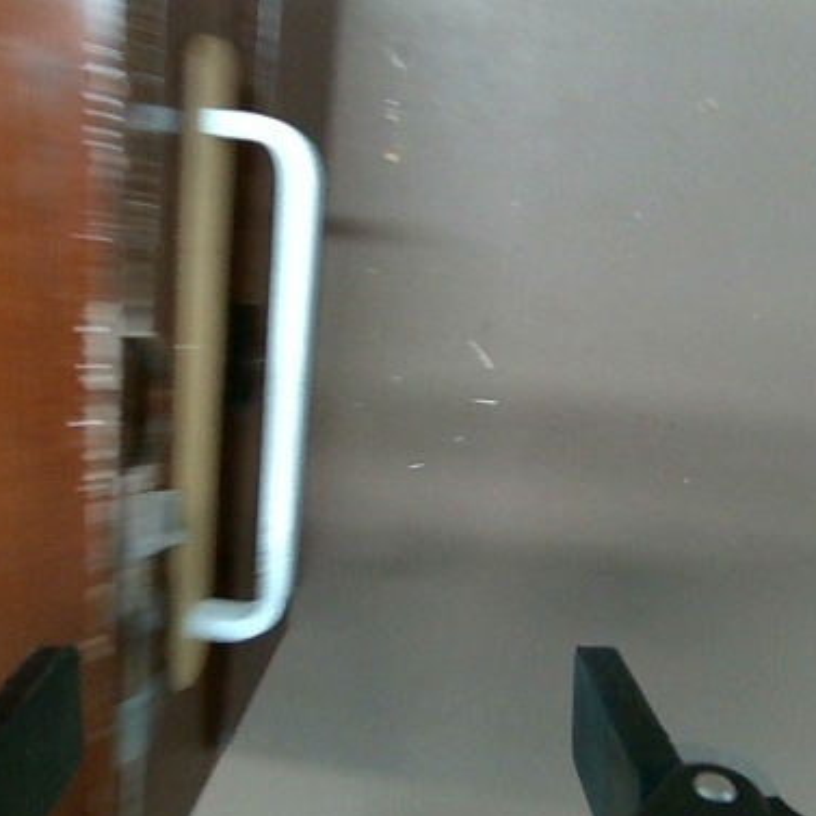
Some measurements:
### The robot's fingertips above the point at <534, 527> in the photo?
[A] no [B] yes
A

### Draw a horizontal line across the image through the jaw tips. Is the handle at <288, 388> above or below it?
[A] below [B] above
B

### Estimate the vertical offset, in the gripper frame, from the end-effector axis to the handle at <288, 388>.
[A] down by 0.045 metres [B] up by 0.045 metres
B

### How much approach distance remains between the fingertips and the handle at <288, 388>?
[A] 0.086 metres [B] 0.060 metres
A

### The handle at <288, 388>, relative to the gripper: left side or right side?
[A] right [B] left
B

